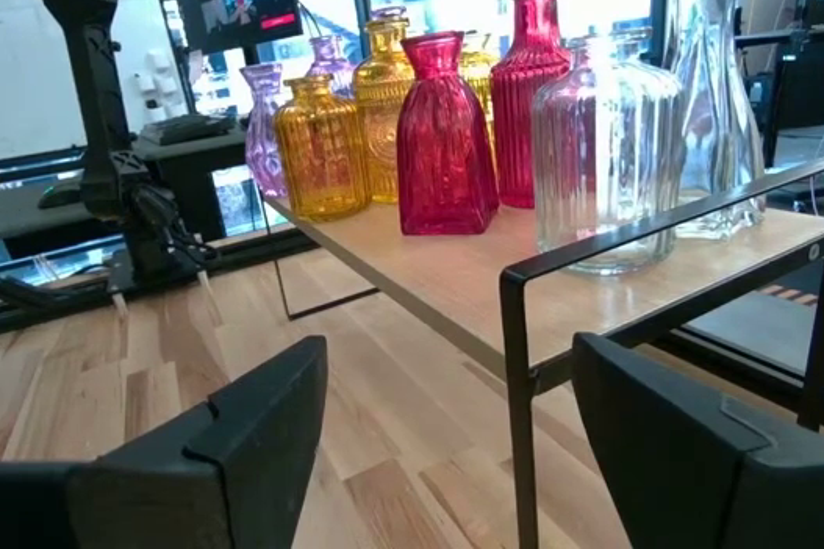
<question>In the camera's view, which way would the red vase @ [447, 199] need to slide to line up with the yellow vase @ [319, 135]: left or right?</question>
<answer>left</answer>
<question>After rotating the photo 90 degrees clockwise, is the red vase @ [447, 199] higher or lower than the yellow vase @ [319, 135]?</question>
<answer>lower</answer>
